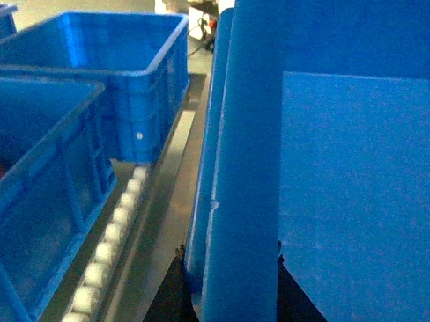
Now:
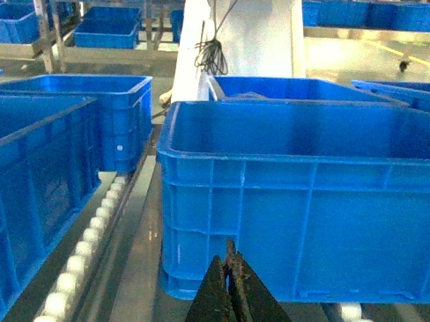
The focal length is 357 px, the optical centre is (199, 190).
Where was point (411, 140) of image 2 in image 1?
out of view
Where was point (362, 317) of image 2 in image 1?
out of view
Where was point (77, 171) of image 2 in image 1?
[78, 194]
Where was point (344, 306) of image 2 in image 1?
out of view
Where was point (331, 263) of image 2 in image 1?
out of view
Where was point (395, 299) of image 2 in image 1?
out of view
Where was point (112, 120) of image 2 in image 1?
[129, 104]
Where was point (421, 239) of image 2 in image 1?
out of view
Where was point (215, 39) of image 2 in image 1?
out of view
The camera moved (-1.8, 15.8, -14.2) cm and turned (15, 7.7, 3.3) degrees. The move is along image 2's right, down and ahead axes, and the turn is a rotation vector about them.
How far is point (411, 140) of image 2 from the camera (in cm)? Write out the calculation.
Match in image 1: out of view, so can't triangulate
Depth ≈ 60.4 cm
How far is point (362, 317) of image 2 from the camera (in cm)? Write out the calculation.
Match in image 1: out of view, so can't triangulate
Depth ≈ 37.3 cm
